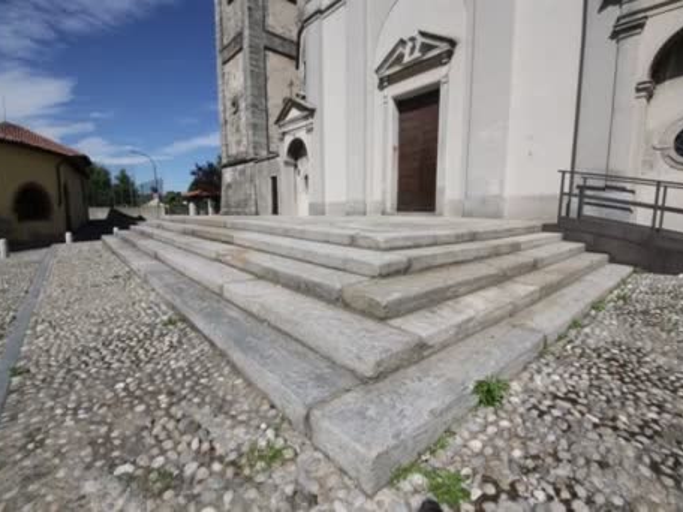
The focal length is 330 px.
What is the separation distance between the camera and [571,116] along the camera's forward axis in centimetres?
590

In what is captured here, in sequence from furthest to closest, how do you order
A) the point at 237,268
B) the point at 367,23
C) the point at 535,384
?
1. the point at 367,23
2. the point at 237,268
3. the point at 535,384

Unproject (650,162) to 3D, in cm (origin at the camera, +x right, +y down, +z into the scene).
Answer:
(576, -174, 565)

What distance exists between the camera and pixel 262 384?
1931 millimetres

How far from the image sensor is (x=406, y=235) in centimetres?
336

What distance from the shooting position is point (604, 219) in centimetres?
540

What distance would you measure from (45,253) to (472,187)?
1207 cm

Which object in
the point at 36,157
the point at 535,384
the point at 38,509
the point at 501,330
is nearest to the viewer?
the point at 38,509

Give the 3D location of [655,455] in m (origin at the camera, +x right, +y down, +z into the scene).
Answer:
(1.45, 0.92, 1.40)

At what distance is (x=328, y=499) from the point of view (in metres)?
1.29

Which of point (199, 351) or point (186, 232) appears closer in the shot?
point (199, 351)

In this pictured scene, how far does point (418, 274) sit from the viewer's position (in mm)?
2969

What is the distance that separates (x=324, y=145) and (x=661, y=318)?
9.52 meters

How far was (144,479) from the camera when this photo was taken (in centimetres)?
144

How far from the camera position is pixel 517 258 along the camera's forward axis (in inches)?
154

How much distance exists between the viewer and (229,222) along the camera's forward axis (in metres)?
6.62

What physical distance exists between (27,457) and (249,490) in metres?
1.08

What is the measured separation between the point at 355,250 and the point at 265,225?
2.44 meters

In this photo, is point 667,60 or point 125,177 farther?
point 125,177

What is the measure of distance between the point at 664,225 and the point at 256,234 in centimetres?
739

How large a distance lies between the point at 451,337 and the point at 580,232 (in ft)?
15.3

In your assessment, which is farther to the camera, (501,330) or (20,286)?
(20,286)

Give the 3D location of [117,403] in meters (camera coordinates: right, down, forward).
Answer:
(-1.27, 0.85, 1.99)
